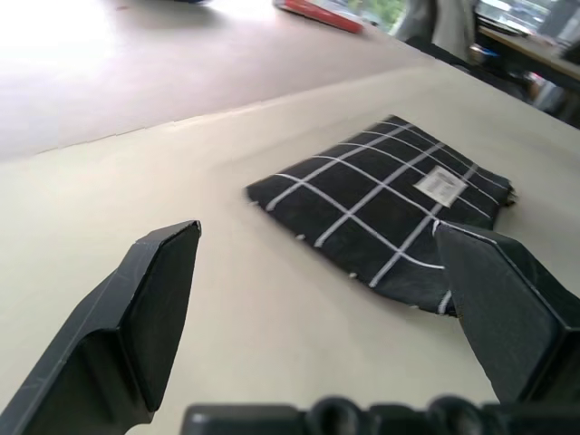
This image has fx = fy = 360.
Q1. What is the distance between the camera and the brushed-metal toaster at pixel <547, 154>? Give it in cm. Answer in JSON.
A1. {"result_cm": null}

Q2. Where in the image can you see the pouch? Answer in JSON.
A2. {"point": [391, 210]}

Q3. Could you work out the distance between the surface at <111, 189> and the surface at <466, 239>? Give it in cm. Answer in JSON.
A3. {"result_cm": 18}

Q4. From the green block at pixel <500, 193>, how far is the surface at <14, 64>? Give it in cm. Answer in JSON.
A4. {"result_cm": null}

